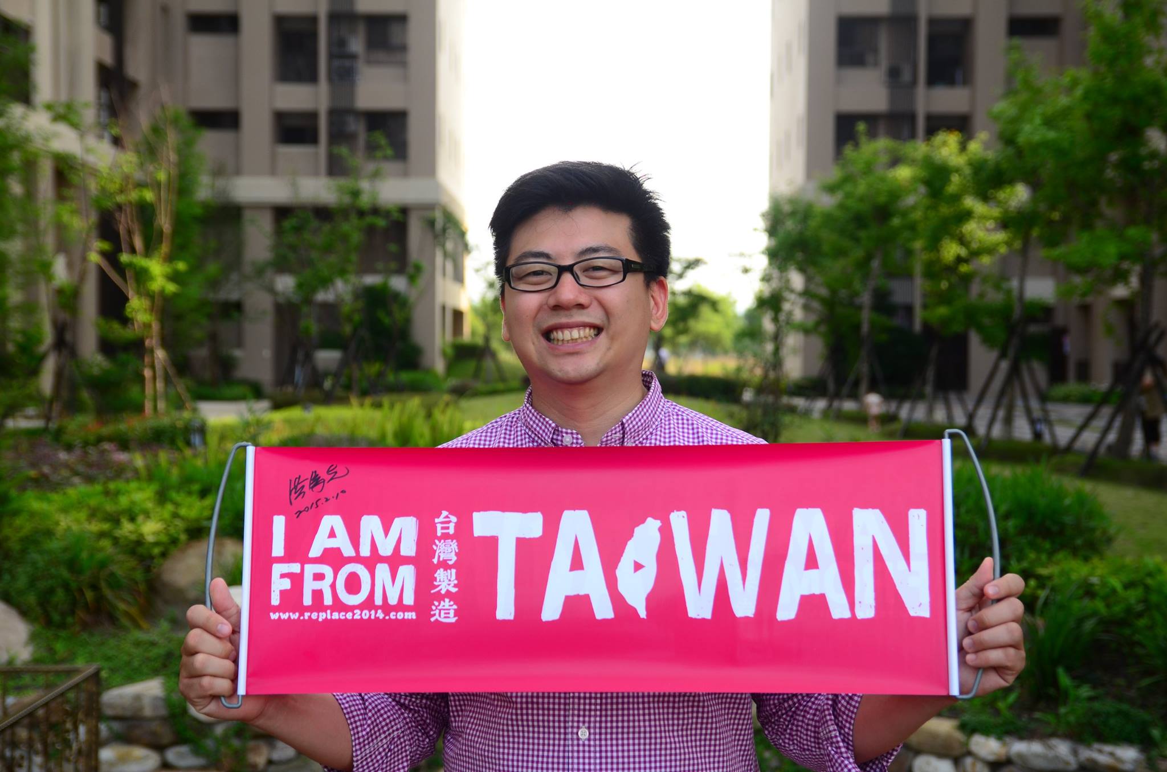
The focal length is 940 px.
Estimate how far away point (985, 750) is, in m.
4.246
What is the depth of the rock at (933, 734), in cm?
434.0
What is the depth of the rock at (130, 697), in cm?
486.7
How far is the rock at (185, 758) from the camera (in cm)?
485.9
